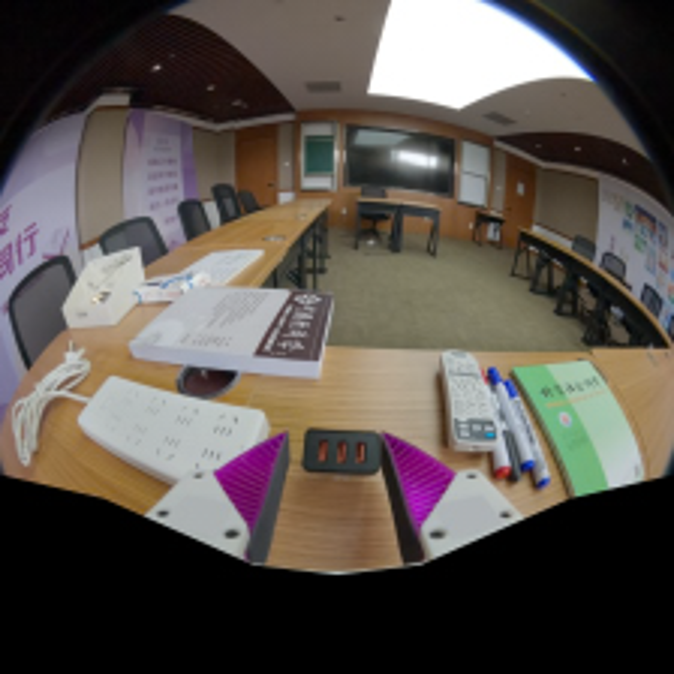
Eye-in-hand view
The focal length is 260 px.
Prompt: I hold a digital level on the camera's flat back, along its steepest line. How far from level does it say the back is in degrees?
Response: 57 deg.

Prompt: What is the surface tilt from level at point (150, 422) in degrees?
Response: 0 deg.

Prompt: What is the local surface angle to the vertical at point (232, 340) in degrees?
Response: 88 deg.

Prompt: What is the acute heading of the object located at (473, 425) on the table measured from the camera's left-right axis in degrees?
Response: 79 deg.

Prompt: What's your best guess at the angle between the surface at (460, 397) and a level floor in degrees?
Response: 2 deg.

